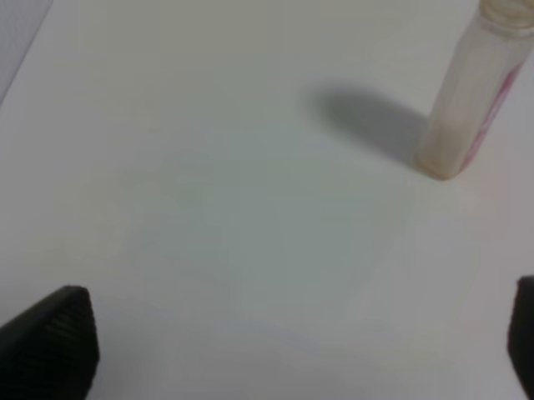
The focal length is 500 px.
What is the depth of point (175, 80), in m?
0.458
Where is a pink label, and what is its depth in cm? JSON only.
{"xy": [511, 78], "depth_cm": 31.8}
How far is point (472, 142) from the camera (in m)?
0.365
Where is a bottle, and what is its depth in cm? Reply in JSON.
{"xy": [496, 45], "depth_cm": 29.4}
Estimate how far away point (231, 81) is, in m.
0.460
